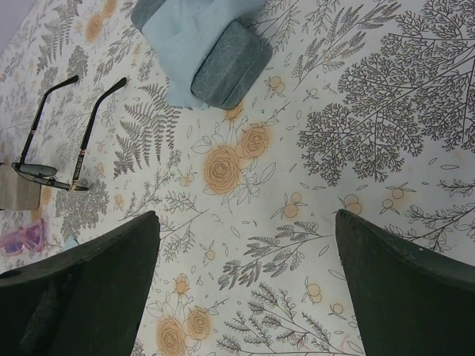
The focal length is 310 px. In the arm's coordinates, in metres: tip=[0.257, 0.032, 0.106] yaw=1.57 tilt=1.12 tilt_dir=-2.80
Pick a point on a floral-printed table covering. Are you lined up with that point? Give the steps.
Floral-printed table covering: pixel (370, 116)
Where the gripper would land, going straight down: (322, 221)
Gap right in the image ≈ 0.039 m
Gap up in the image ≈ 0.071 m
Image right, in the arm's axes = (cos(yaw), sin(yaw)) = (cos(1.57), sin(1.57)) = (0.001, 1.000)
Image up, in the arm's axes = (-sin(yaw), cos(yaw)) = (-1.000, 0.001)
Move = gap right * image right + gap up * image up = 0.039 * (0.001, 1.000) + 0.071 * (-1.000, 0.001) = (-0.071, 0.039) m
Target = tip + move = (0.257, 0.032) + (-0.071, 0.039) = (0.186, 0.071) m
Length of the move = sqrt((-0.071)^2 + 0.039^2) = 0.081 m
Lined up (within 0.02 m)? 0.081 >= 0.02, so no
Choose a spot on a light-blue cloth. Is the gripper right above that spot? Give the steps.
Light-blue cloth: pixel (185, 28)
Where the gripper would land, going straight down: (322, 221)
Gap right in the image ≈ -0.097 m
Gap up in the image ≈ 0.165 m
Image right, in the arm's axes = (cos(yaw), sin(yaw)) = (cos(1.57), sin(1.57)) = (0.001, 1.000)
Image up, in the arm's axes = (-sin(yaw), cos(yaw)) = (-1.000, 0.001)
Move = gap right * image right + gap up * image up = -0.097 * (0.001, 1.000) + 0.165 * (-1.000, 0.001) = (-0.165, -0.097) m
Target = tip + move = (0.257, 0.032) + (-0.165, -0.097) = (0.092, -0.065) m
Length of the move = sqrt((-0.165)^2 + (-0.097)^2) = 0.191 m
Lined up (within 0.02 m)? 0.191 >= 0.02, so no
